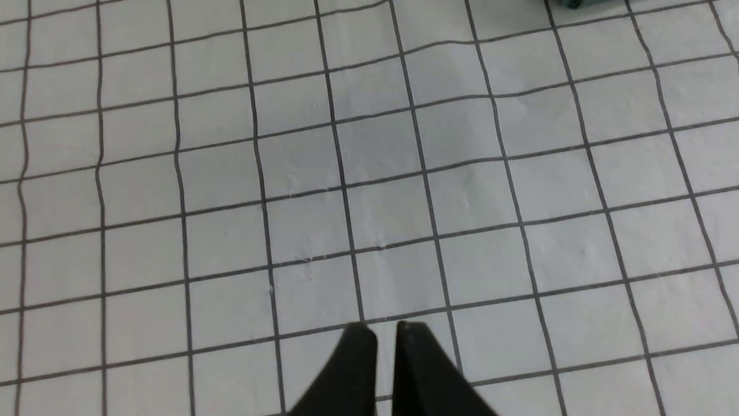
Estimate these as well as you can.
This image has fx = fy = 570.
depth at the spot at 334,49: 372 mm.
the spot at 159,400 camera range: 308 mm.
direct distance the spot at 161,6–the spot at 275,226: 179 mm.
